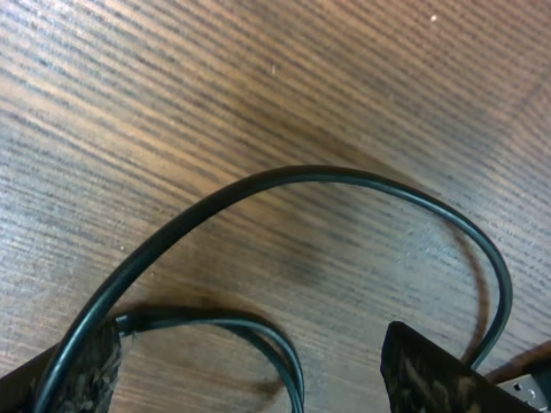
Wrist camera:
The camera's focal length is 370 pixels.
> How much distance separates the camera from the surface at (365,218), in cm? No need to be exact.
It's about 11 centimeters away.
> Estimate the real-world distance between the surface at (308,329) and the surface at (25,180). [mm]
The distance is about 91 millimeters.
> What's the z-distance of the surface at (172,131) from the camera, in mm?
92 millimeters, roughly.
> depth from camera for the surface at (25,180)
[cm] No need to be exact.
9 centimeters or so.
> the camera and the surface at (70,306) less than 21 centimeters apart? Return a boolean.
True
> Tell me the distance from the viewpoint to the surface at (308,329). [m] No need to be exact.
It's 0.12 meters away.
